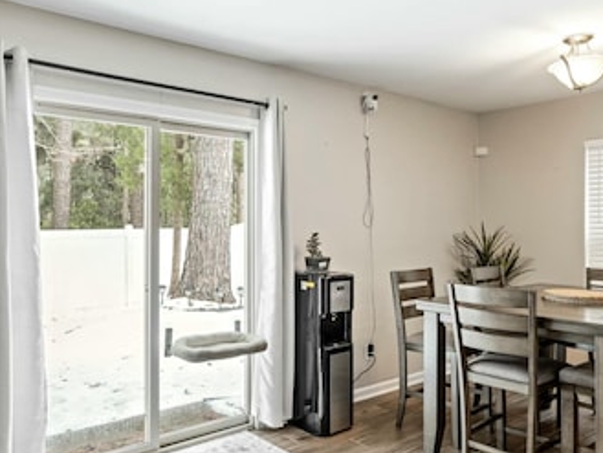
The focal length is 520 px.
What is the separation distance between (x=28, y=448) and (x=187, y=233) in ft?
4.98

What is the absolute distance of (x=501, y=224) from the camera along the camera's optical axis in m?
5.31

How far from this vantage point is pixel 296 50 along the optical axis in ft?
11.5

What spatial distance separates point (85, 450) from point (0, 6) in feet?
8.25

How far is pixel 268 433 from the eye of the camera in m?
3.59

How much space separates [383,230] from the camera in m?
4.58

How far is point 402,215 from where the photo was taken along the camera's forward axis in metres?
4.74

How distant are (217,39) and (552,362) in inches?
107

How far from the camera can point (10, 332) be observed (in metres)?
2.49

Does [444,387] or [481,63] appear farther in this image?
[481,63]

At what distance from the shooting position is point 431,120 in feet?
16.5

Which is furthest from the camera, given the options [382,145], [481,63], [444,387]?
[382,145]

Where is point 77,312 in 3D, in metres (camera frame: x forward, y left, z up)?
(2.99, 1.31, -0.50)

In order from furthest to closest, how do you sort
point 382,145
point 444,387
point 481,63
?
point 382,145 > point 481,63 > point 444,387

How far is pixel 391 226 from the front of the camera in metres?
4.64

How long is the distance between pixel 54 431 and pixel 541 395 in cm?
282

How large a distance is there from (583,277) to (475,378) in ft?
7.98

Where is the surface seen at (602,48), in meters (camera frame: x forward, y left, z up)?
(3.54, -1.97, 1.17)

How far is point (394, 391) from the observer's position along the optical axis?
15.0ft

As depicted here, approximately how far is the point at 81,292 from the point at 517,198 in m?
4.08

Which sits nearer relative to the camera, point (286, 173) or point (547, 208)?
point (286, 173)

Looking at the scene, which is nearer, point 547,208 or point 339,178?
point 339,178

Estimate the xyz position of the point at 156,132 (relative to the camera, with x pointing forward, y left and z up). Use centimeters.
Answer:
(326, 92, 59)
